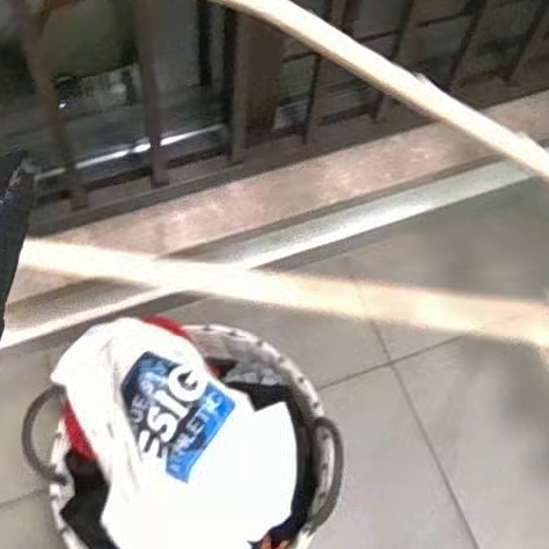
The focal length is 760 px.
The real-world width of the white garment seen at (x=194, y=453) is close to 0.329 m.
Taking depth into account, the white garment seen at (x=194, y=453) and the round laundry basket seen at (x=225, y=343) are 0.208 m apart.
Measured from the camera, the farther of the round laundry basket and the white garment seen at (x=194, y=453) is the round laundry basket.
